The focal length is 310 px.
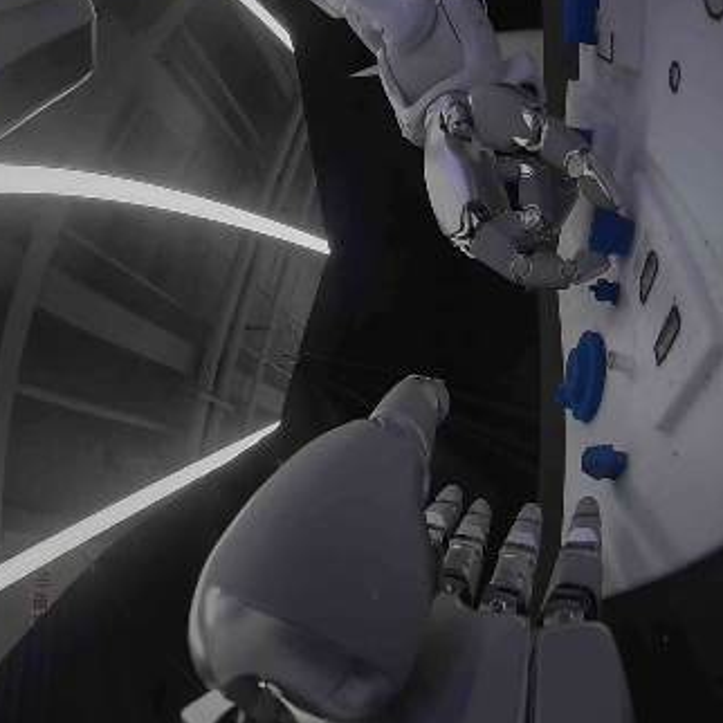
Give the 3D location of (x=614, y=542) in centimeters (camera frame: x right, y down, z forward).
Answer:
(12.0, 6.5, 10.5)

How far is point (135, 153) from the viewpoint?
5.942 feet

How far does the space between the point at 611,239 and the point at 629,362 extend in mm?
55

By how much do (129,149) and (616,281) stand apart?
278.8cm

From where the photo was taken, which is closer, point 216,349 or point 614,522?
point 614,522

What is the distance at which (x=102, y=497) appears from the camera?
175.6 cm

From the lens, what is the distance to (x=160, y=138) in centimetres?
194.5

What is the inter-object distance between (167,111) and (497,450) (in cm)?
292.0

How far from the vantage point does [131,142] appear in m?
1.76

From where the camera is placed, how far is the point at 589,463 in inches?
4.58

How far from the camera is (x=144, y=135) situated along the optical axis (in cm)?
183.6

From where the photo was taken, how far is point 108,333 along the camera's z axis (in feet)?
5.17

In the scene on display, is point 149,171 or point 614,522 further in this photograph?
point 149,171

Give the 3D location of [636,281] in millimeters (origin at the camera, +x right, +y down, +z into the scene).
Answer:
(137, -36, 117)

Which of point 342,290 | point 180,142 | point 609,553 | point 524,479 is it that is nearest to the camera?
point 609,553

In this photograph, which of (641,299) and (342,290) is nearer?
(641,299)

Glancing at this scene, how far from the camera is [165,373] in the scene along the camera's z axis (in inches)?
81.04

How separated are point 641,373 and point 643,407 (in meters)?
0.01

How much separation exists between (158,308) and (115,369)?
18.77 inches

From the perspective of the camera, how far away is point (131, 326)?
1691 millimetres

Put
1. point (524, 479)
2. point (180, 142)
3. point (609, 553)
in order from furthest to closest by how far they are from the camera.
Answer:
1. point (180, 142)
2. point (524, 479)
3. point (609, 553)

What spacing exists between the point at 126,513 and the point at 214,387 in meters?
1.02

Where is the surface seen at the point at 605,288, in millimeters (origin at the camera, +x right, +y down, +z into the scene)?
(138, -37, 143)
